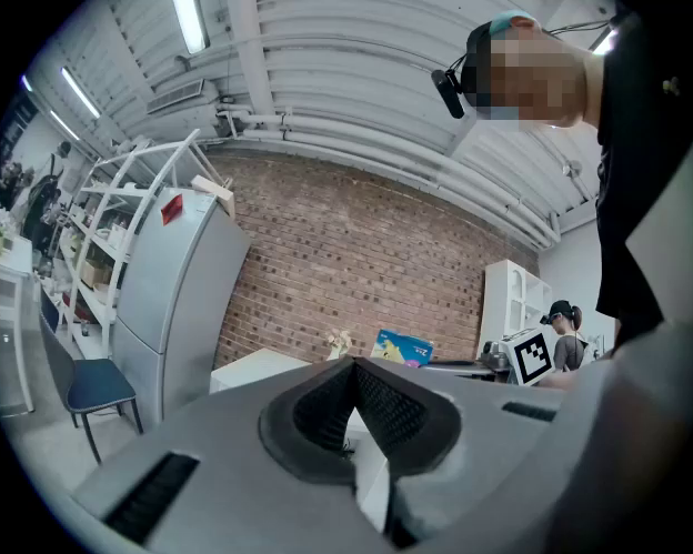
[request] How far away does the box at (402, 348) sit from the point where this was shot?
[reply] around 0.24 m
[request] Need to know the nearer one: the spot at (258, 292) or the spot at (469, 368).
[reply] the spot at (469, 368)
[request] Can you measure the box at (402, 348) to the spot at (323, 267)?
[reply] around 1.08 m
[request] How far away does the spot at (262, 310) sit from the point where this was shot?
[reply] around 1.16 m
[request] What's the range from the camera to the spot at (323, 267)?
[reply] around 1.28 m
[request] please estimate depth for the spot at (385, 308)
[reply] around 1.26 m
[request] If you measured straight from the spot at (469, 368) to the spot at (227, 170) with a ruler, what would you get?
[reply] around 2.24 m
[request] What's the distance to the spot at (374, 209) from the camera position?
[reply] around 1.42 m
